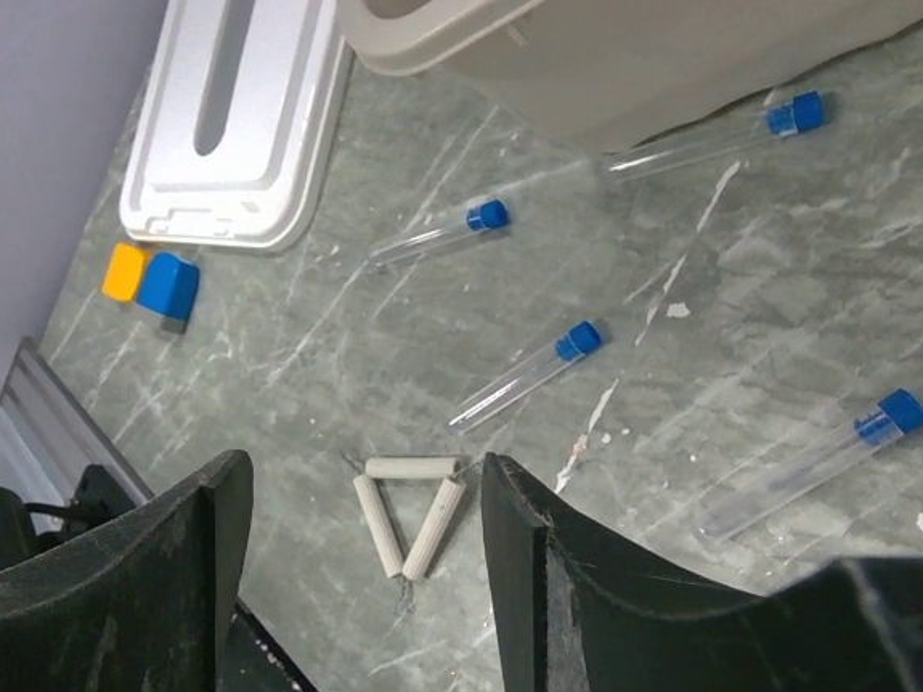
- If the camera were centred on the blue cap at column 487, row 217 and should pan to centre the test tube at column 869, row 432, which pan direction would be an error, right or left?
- left
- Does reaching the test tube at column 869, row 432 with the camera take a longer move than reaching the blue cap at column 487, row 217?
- no
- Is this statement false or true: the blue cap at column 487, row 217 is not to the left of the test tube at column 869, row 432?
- false
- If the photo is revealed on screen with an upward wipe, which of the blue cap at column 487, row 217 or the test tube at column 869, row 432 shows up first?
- the test tube
